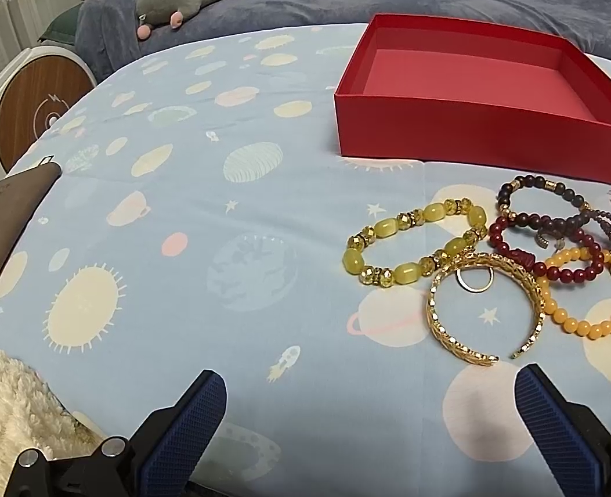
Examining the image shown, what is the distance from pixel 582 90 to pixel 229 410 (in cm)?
41.9

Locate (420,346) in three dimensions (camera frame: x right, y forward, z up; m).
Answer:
(0.051, 0.149, -0.044)

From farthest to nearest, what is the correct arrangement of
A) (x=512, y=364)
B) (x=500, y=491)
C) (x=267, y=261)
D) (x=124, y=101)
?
(x=124, y=101), (x=267, y=261), (x=512, y=364), (x=500, y=491)

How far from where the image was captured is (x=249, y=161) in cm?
26.2

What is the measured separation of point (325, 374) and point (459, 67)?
0.35 metres

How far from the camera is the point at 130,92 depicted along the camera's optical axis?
451 mm

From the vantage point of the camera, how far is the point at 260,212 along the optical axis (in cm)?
22.3

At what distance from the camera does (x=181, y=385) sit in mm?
156

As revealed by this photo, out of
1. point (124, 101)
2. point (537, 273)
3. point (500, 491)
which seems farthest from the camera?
point (124, 101)

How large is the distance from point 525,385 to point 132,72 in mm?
687

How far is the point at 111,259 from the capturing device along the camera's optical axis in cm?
22.1

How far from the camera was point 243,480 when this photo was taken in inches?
4.89

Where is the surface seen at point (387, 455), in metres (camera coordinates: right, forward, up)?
(0.030, 0.121, -0.082)

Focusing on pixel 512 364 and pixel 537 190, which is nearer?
pixel 512 364

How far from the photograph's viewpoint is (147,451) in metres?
0.07

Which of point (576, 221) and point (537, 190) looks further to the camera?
point (537, 190)

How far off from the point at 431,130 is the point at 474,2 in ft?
2.88

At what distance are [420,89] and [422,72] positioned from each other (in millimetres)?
44

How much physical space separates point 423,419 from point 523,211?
0.465 feet

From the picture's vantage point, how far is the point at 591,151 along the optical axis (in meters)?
0.18

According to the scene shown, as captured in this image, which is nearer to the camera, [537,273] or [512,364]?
[512,364]

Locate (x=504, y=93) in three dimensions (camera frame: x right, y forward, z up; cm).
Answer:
(18.7, 28.6, 15.6)

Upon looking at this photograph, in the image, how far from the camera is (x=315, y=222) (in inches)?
8.21
